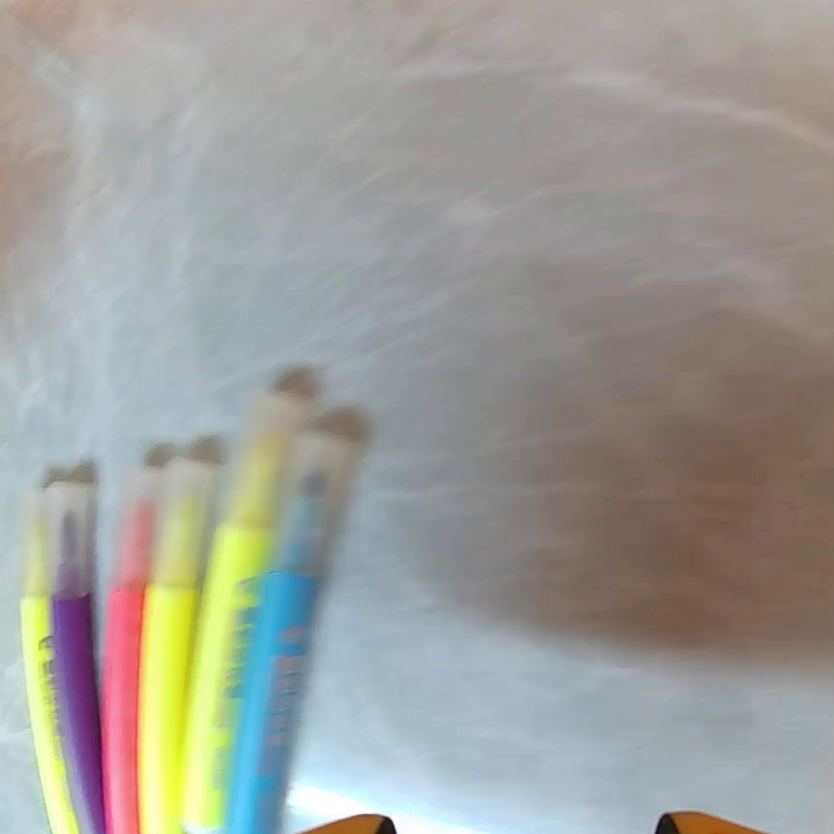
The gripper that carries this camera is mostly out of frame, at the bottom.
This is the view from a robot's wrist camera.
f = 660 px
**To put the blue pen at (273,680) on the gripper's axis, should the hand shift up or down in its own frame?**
down

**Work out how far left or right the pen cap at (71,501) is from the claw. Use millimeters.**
146 mm left

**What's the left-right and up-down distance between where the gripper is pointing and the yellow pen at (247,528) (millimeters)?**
73 mm left, 2 mm up

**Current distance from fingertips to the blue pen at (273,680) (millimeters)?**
approx. 95 mm

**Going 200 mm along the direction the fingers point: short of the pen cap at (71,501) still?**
no

